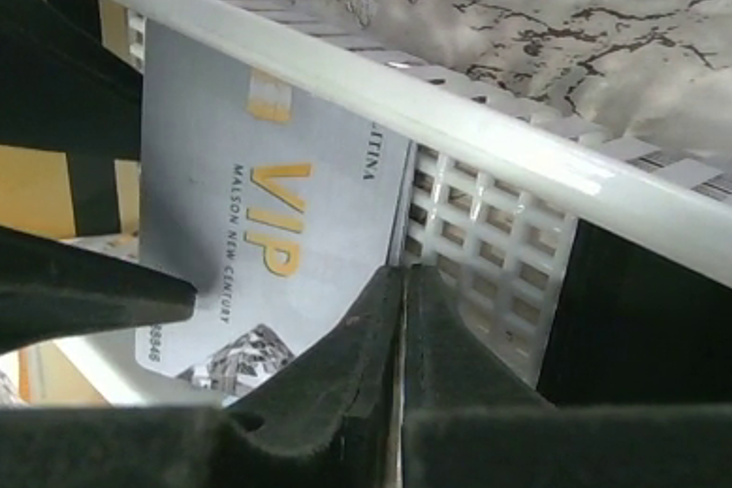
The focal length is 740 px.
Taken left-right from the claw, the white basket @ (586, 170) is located 22 mm right.
